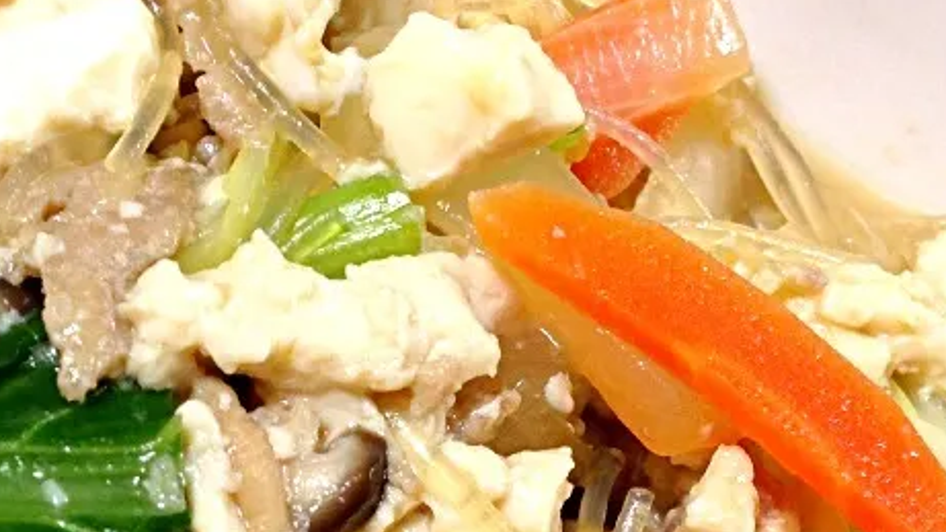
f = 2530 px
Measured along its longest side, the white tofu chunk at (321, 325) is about 1.1 inches.
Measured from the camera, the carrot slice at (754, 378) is 8.0 inches away.
